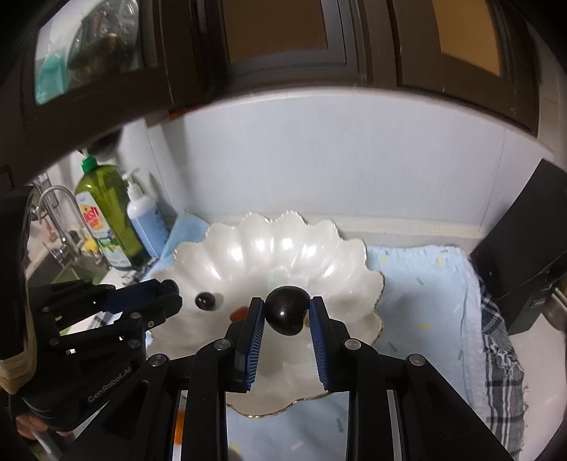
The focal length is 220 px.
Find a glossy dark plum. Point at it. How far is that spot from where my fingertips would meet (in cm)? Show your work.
Where the fingertips would meet: at (288, 304), depth ~ 12.9 cm
Glossy dark plum: at (286, 315), depth ~ 11.6 cm
Ahead = object depth - fingertip depth = 11.6 - 12.9 = -1.3 cm
Right of the fingertips ~ -0.1 cm
Down from the fingertips ~ 0.3 cm
Distance = sqrt(ahead**2 + right**2 + down**2) = sqrt((-1.3)**2 + (-0.1)**2 + 0.3**2) = 1.3 cm
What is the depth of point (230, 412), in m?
0.176
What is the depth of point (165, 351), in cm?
18.7
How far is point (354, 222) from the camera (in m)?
0.335
